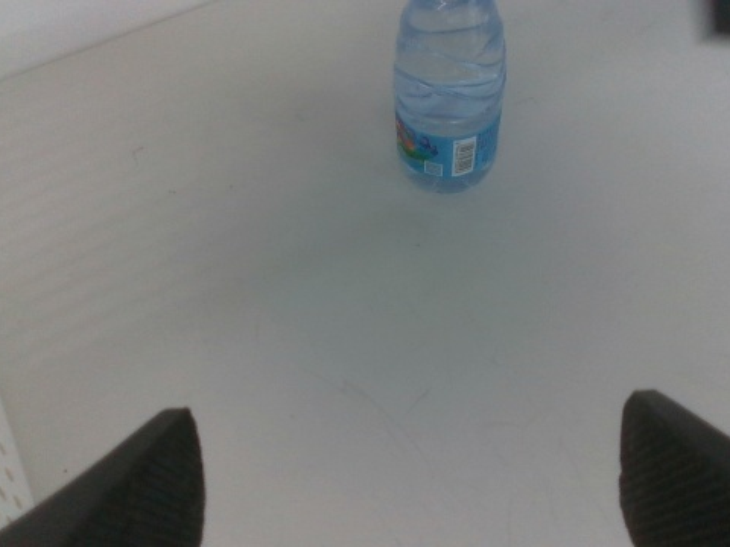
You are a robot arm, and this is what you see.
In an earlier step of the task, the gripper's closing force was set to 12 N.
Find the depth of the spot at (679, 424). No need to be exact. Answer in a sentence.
In this image, the depth of the spot at (679, 424) is roughly 100 mm.
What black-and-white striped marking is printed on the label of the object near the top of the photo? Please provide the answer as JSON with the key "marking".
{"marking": "barcode"}
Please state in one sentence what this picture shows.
The picture shows a clear plastic bottle with a blue label on a pale, lightly marked surface, with dark, blurred gripper parts at the edges of the view.
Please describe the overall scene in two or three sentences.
A transparent bottle with a blue label stands near the top of the view on a plain, whitish surface that bears a few small marks and scratches. Dark, out-of-focus shapes, which appear to be parts of the gripper, intrude at the lower corners. A strip of a white object with small holes or slots is visible at the lower left edge.
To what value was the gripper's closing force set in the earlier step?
The gripper's closing force was set to 12 N.
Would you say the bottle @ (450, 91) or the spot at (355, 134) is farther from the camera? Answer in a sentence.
Out of the bottle @ (450, 91) and the spot at (355, 134), the one further from the camera is the spot at (355, 134).
